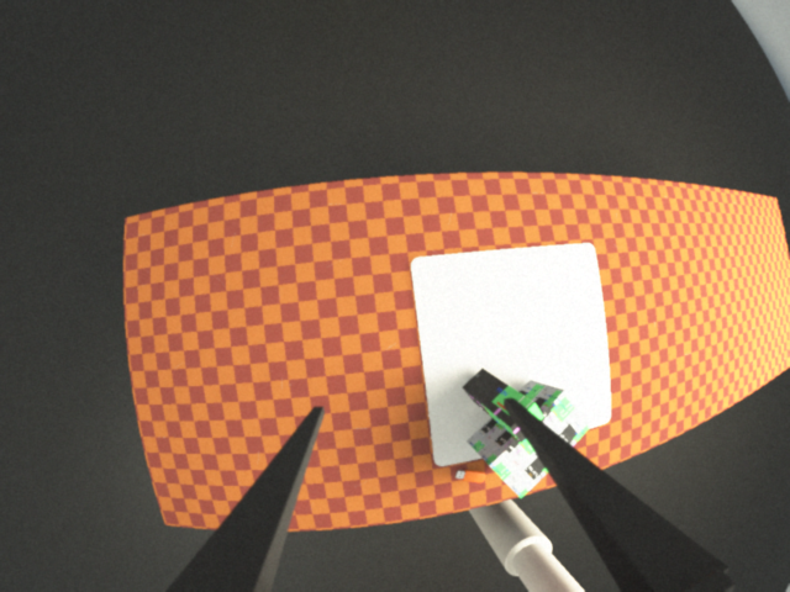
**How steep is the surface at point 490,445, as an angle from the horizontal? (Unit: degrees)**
90°

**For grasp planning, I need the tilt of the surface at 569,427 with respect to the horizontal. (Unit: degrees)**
0°

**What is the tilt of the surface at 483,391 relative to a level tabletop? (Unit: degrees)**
69°

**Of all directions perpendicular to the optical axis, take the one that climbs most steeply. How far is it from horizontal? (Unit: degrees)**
7°

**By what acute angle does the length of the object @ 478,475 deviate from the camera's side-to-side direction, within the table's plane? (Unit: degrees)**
15°

